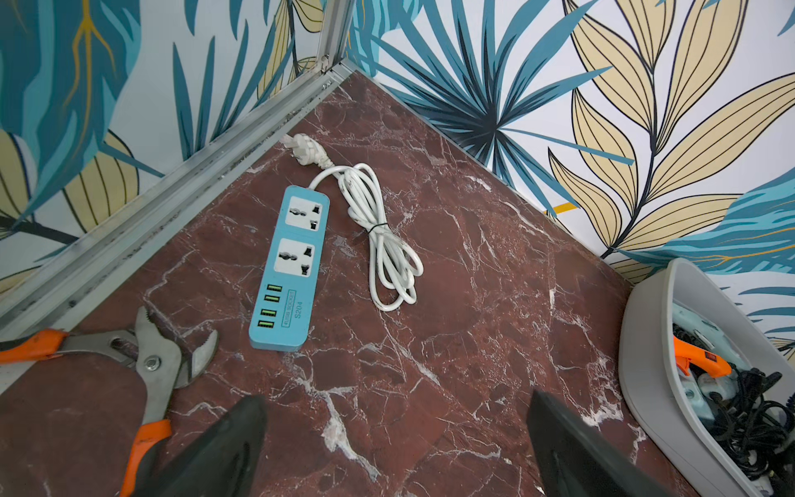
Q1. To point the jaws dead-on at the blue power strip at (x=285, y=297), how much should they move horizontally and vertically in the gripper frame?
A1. left by 10 cm, down by 7 cm

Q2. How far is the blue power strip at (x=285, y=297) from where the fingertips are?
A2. 19 cm

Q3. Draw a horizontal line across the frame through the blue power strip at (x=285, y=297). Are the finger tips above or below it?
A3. below

